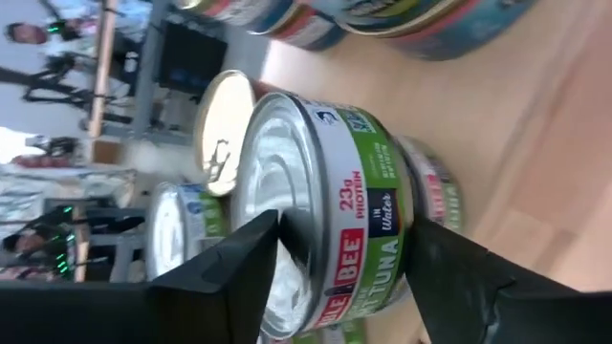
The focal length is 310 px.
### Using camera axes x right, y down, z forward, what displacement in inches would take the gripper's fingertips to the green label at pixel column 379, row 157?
[0.5, -1.0, -0.6]

